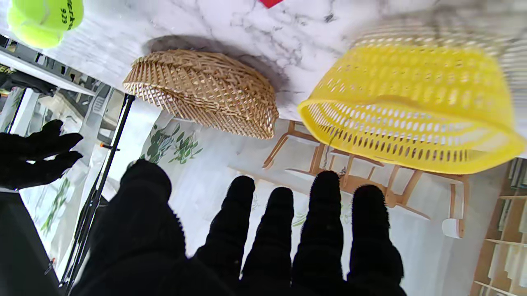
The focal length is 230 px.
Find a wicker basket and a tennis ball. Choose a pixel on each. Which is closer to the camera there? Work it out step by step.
Wicker basket: pixel (206, 92), depth ≈ 28.5 cm
Tennis ball: pixel (45, 20), depth ≈ 24.1 cm
Comparison: 24.1 < 28.5
Closer: tennis ball
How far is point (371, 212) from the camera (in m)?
0.108
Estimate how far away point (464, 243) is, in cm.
57.9
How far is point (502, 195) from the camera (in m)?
0.575
